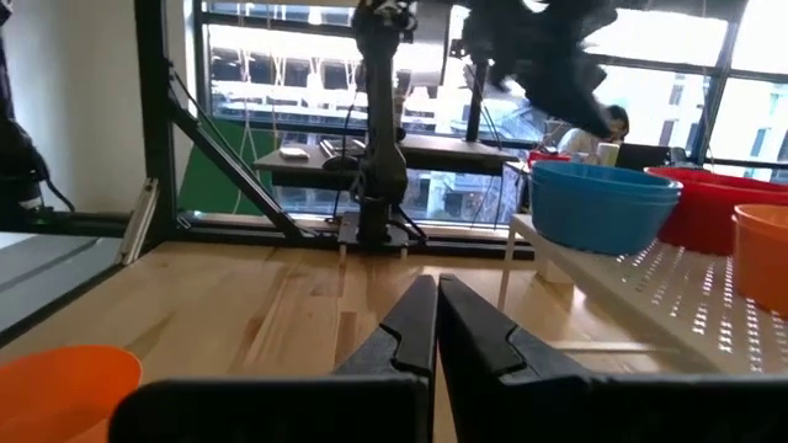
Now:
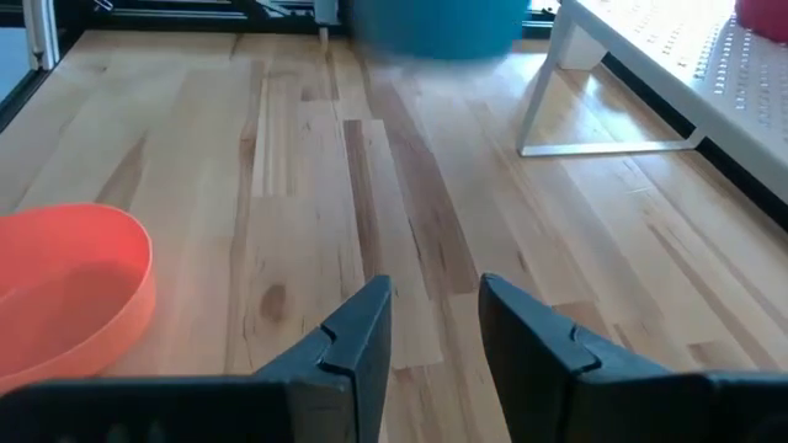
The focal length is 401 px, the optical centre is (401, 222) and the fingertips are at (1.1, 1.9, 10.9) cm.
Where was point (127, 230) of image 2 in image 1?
[124, 368]
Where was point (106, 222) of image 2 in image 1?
[111, 360]
